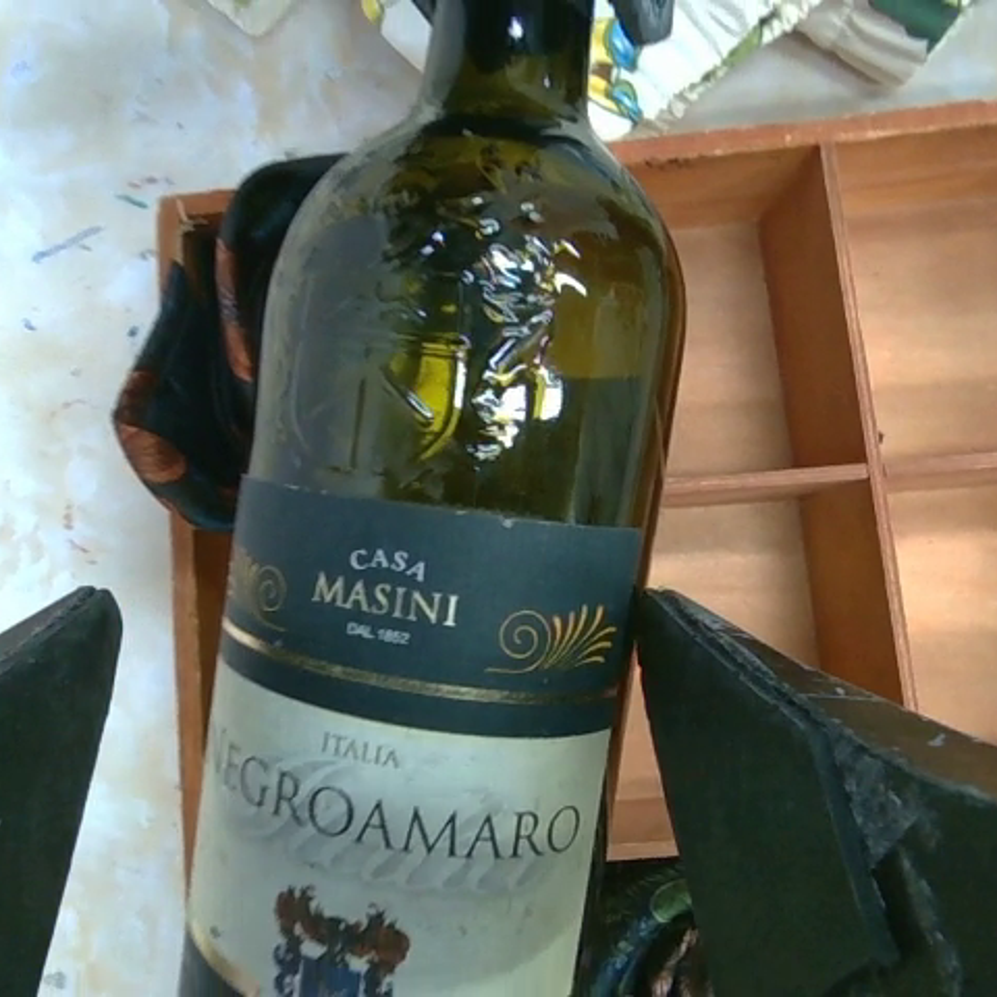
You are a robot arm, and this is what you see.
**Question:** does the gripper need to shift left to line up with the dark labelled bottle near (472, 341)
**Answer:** Nope.

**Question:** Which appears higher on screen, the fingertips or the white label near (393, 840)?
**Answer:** The fingertips are higher in the photo.

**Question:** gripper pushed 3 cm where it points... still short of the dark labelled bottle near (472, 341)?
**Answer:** Nope.

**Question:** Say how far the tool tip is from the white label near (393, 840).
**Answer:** 4 cm from the fingertips.

